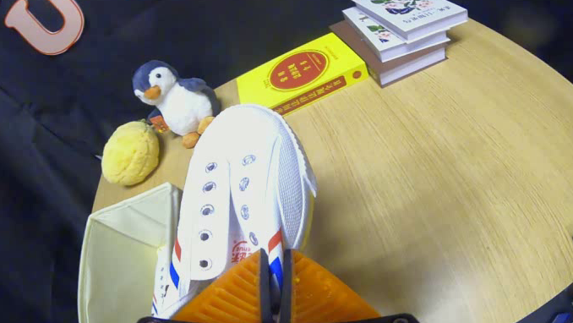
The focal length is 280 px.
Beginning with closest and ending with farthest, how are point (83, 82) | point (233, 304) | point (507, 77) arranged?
point (233, 304) < point (507, 77) < point (83, 82)

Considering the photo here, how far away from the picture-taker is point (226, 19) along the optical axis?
634 mm

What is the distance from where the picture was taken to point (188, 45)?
678 millimetres

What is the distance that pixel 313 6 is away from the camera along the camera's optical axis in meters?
0.629

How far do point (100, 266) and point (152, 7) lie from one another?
0.697 meters

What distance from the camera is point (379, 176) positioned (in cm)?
37.2

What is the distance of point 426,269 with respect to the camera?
0.879ft

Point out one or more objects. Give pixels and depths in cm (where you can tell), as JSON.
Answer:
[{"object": "yellow book", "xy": [303, 73], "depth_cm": 52.3}, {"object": "yellow round plush", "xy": [132, 156], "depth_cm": 54.6}, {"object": "wooden table", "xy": [470, 188], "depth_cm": 30.1}, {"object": "white canvas shoe", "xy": [244, 185]}, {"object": "open cream fabric storage box", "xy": [123, 255], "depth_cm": 36.7}, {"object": "penguin plush", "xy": [175, 100], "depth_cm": 53.5}]

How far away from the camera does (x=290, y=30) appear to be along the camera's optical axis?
68.6 cm

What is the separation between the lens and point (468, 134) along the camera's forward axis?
343 millimetres

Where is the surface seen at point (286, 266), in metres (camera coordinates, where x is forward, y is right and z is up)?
(0.126, 0.001, -0.059)

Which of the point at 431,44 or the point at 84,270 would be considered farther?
the point at 431,44

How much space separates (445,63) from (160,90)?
0.572 m

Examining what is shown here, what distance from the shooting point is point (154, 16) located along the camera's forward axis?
0.584 metres

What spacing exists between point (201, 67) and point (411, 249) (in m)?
0.743

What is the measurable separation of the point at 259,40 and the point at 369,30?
0.341 meters

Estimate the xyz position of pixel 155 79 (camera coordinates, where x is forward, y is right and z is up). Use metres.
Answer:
(0.493, -0.266, 0.185)

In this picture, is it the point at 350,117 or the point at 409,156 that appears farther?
the point at 350,117
